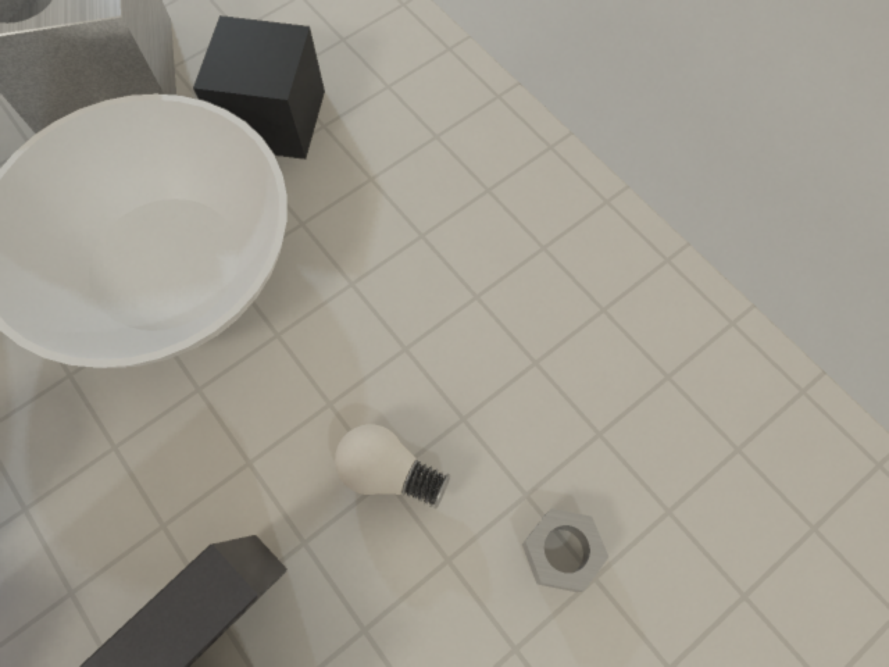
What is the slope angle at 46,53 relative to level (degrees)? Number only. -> 90
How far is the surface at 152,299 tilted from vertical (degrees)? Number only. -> 90
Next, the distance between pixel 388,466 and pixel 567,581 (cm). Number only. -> 7.4
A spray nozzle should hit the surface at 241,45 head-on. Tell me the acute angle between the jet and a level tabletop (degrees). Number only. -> 90
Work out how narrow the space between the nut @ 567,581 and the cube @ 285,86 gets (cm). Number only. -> 19.1
